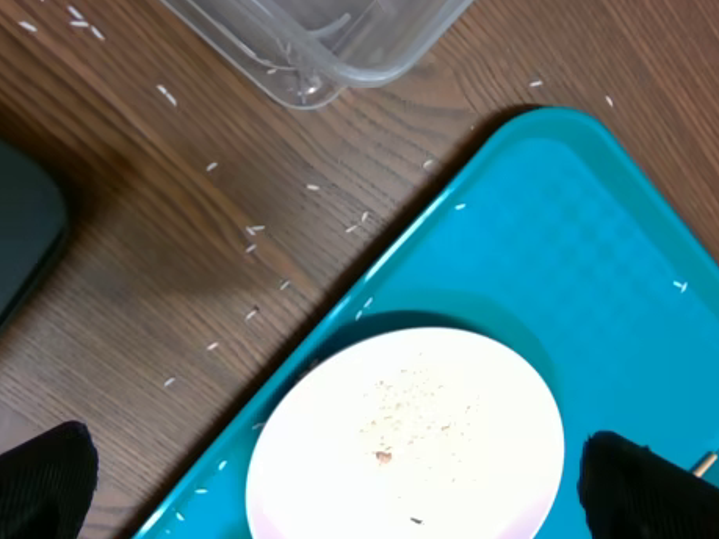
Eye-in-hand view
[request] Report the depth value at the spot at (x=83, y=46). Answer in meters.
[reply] 0.221
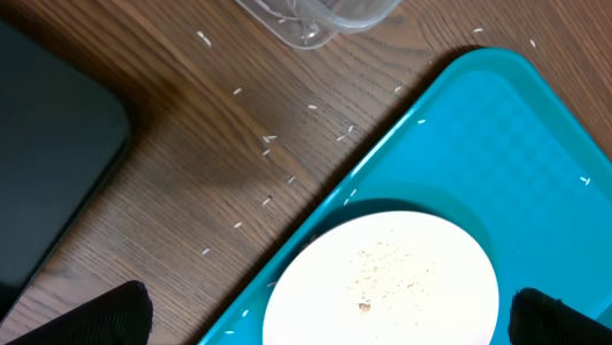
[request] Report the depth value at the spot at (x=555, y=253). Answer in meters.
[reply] 0.315
